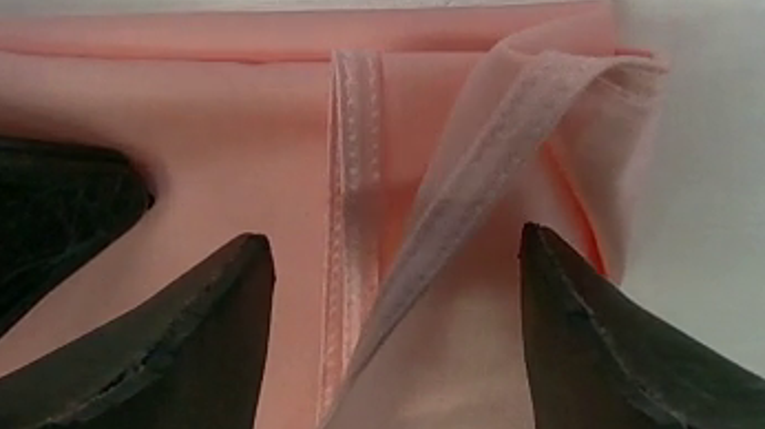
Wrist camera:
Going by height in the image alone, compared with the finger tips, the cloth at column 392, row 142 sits higher.
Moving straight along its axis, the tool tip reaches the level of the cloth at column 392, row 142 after 3 cm.
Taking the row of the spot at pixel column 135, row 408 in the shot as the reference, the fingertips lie above it.
